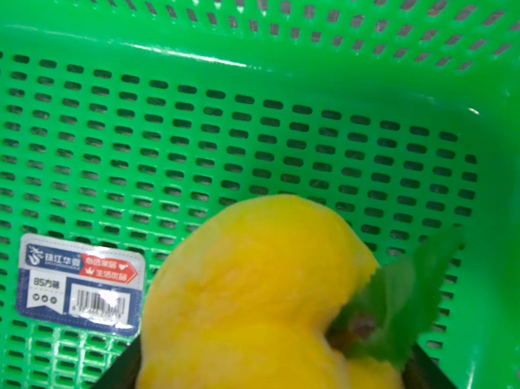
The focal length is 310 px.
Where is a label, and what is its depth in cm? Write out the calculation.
Pixel: (82, 282)
Opposite edges: (72, 325), (87, 245)
Span in pixels = √((87 − 72)² + (325 − 245)²) = 81 px
Actual span ≈ 3.4 cm
Depth = focal length × actual span ÷ span in pixels = 310 × 3.4 ÷ 81 = 13.0 cm
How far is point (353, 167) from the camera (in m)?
0.123
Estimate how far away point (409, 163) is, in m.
0.125
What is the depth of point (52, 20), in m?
0.122
